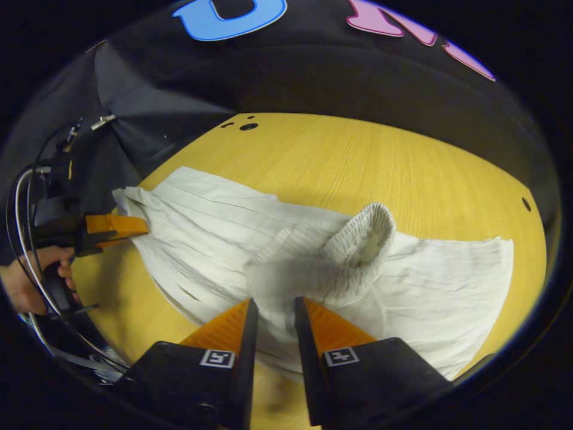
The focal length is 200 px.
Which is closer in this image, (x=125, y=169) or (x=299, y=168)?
(x=299, y=168)

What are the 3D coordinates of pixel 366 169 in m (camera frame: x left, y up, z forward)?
(-0.146, 0.092, 0.316)

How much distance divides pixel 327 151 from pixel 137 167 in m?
0.832

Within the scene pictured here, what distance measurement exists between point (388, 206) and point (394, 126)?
37.1 centimetres

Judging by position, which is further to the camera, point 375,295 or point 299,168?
point 299,168

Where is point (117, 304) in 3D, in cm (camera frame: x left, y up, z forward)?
(28.2, -17.3, 19.2)

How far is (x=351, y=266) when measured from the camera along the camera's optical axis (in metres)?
0.182

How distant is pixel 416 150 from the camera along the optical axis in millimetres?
350

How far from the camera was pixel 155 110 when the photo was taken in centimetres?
51.1

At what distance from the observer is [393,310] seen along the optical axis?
145mm

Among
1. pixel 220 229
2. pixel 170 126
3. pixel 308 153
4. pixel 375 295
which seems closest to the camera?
pixel 375 295

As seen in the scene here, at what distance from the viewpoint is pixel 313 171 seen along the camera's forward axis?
32.7cm

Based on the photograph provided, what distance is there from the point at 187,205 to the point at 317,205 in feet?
0.708

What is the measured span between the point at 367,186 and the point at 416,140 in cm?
28.6

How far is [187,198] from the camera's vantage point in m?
0.310

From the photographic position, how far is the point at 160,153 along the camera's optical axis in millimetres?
679

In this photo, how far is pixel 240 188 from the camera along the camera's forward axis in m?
0.310

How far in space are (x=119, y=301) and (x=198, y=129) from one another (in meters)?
0.743

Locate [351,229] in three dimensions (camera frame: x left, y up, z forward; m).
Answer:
(-0.072, -0.017, 0.202)

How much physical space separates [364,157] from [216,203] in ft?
0.960

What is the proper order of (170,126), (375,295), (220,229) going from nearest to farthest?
(375,295) < (220,229) < (170,126)

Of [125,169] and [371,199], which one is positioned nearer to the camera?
[371,199]

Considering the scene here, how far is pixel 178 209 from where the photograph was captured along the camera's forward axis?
0.289 m
